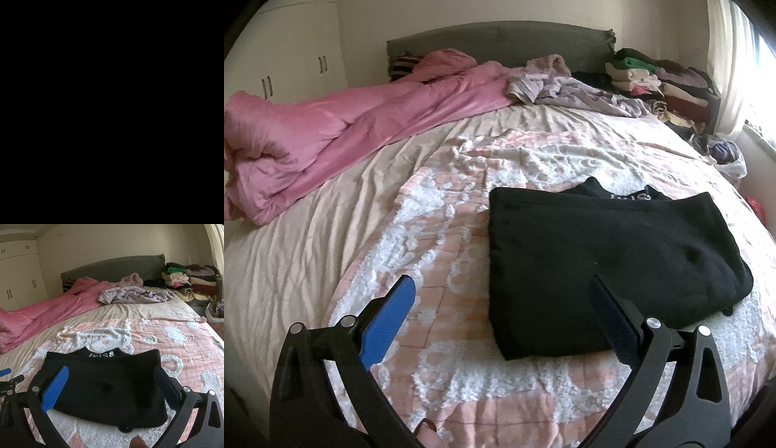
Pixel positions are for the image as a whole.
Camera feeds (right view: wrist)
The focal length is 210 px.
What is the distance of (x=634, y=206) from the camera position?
0.952ft

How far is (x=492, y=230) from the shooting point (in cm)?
25.2

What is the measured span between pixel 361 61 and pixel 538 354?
2.782 meters

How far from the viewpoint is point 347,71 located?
1.551 meters

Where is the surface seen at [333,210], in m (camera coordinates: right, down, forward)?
(-0.358, -0.022, 0.355)

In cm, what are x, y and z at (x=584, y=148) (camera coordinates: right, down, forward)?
(19.3, -16.2, 43.9)

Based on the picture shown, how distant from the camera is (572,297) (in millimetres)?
180

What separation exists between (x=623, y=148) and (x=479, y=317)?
0.553m

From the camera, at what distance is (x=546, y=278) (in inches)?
7.75

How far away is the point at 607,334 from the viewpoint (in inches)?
3.07

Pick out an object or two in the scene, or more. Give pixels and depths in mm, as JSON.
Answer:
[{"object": "blanket", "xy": [437, 262], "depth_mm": 245}]

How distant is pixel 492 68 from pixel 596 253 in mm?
1422

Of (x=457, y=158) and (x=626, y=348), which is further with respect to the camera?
(x=457, y=158)

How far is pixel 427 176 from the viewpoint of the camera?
40.0 cm

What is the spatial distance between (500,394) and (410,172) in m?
0.440

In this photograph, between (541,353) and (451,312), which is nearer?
(541,353)

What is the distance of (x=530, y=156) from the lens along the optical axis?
41.0 cm

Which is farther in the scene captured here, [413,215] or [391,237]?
[413,215]
